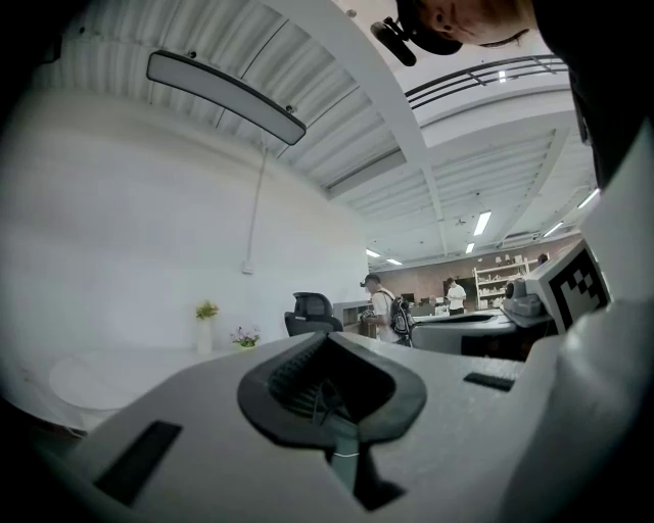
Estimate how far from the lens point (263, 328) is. 110.0 centimetres
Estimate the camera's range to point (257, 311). 110.2 centimetres
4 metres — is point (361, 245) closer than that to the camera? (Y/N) Y
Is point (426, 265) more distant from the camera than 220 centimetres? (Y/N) Y
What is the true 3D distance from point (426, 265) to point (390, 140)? 373.6 centimetres
